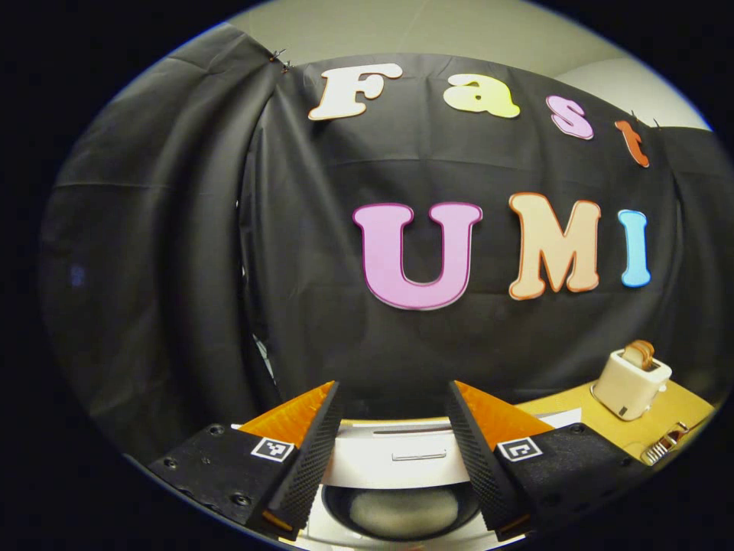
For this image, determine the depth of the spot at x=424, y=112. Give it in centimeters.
That's 53.3 centimeters.
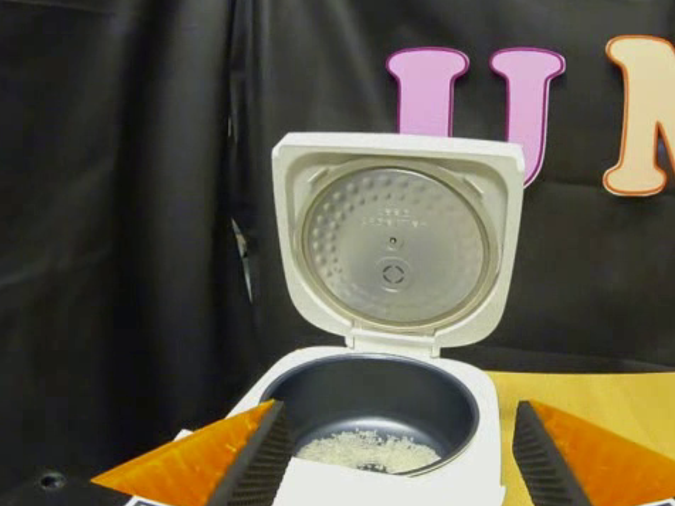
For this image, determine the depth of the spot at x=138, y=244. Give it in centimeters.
That's 71.1 centimeters.
